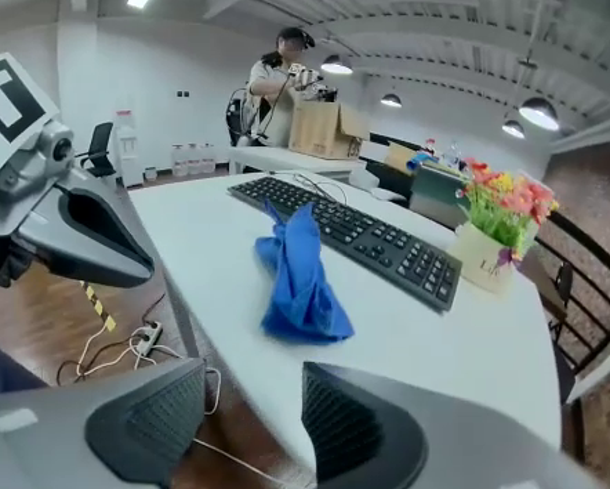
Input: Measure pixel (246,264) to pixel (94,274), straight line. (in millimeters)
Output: Approx. 160 millimeters.
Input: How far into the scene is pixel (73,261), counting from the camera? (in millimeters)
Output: Approx. 78 millimeters.
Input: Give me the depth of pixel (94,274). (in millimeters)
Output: Approx. 94 millimeters.
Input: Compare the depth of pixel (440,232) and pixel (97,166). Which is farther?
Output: Pixel (97,166).
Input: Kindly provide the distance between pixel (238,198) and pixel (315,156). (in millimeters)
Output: Approx. 907 millimeters.
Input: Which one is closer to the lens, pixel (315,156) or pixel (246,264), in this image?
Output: Pixel (246,264).
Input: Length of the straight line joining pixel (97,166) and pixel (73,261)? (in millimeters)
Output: Approx. 2898 millimeters.
